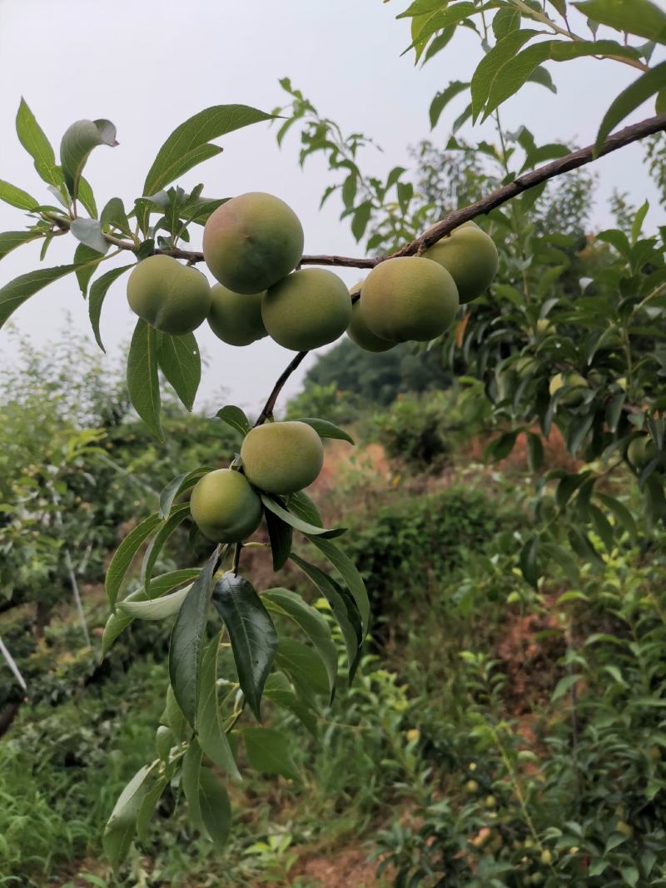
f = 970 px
The camera depth at the unripe plum fruit at (252, 241) is 445mm.
The camera depth at the green leaf at (190, 641) is 454mm.
The camera depth at point (285, 288) is 463mm.
The camera depth at point (404, 282) is 457mm.
